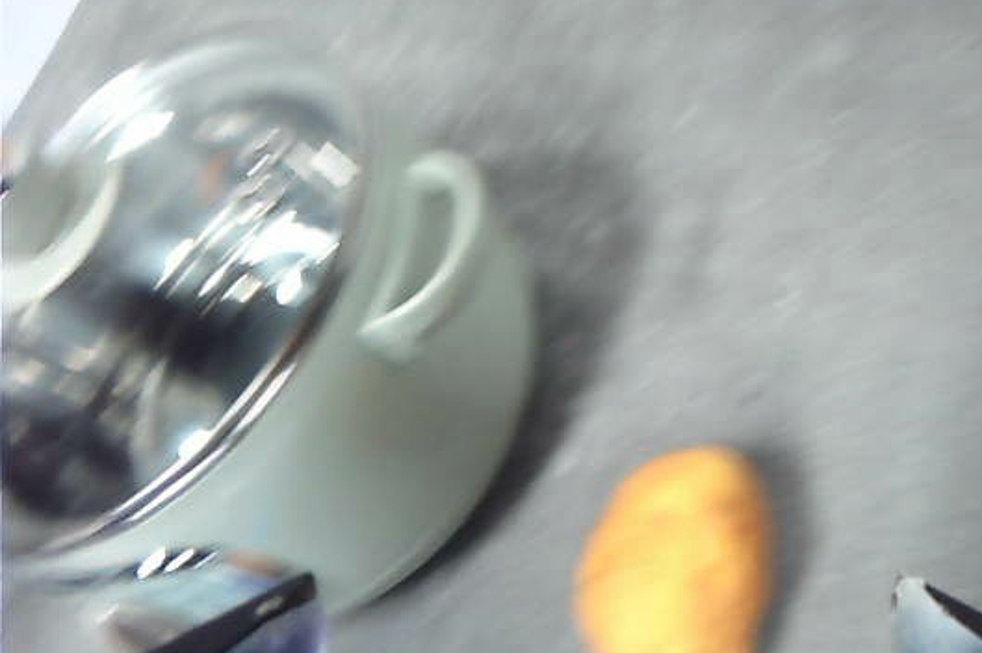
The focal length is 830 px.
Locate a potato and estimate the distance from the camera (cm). (x=678, y=576), 27 cm
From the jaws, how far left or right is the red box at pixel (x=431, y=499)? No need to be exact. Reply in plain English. I can't tell, because I don't see any red box.
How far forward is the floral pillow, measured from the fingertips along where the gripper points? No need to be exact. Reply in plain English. I don't see any floral pillow in this image.
